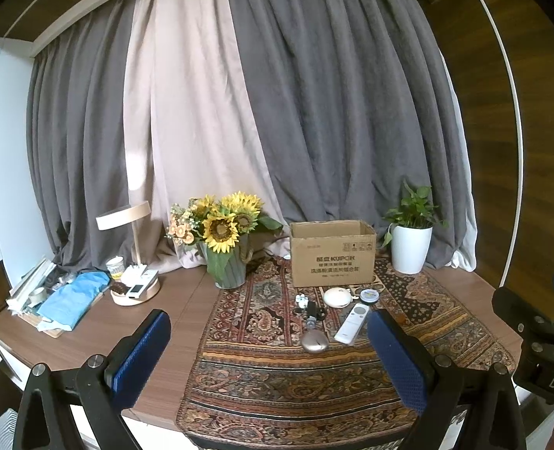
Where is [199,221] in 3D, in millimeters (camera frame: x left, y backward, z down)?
(190, -566, -11)

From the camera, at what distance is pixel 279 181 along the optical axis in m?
0.800

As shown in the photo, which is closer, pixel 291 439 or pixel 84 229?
pixel 291 439

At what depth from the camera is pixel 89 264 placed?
77.5cm

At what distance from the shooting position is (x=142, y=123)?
0.664m

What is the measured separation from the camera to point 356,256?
613 mm

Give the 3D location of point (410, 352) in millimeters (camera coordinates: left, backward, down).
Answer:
(-50, -69, 46)

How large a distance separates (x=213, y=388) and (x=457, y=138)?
0.909 metres

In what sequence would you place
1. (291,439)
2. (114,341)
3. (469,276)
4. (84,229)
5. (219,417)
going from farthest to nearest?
(84,229) > (469,276) > (114,341) > (219,417) > (291,439)

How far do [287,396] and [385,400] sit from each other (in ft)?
0.540

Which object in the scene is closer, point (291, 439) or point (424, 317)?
point (291, 439)

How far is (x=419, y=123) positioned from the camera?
2.031 ft

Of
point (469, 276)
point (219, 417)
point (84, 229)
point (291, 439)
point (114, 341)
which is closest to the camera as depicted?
point (291, 439)

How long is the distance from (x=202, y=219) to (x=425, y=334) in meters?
0.587

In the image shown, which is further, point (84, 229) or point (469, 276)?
point (84, 229)

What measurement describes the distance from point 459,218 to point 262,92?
74.9 cm

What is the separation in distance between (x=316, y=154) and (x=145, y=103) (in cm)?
59.7

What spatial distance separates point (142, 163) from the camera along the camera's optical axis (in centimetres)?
71.1

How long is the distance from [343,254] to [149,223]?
0.675 metres

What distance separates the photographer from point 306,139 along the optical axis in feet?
2.341

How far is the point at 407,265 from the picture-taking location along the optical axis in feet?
2.163

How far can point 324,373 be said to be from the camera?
360mm

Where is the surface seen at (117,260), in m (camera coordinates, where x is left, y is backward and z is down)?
(0.569, -0.710, 0.117)
